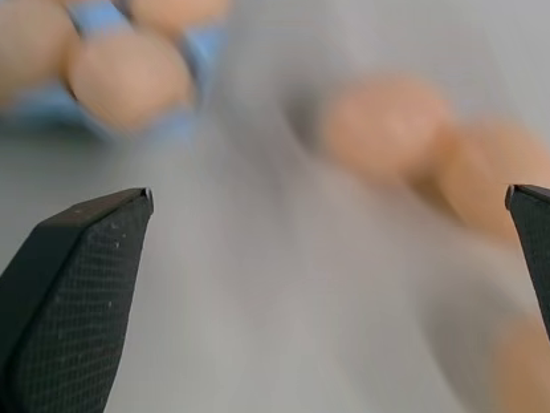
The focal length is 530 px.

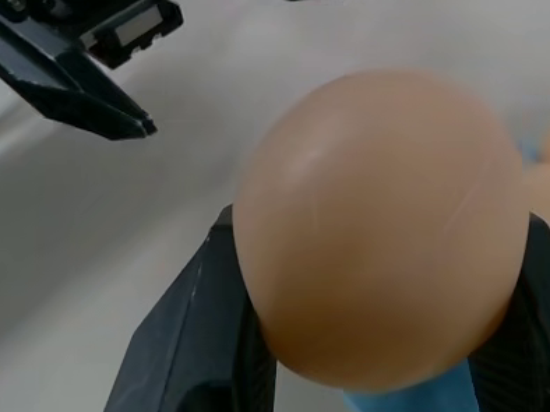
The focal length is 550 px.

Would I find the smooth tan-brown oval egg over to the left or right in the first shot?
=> Left.
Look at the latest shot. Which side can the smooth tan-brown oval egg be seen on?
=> Right.
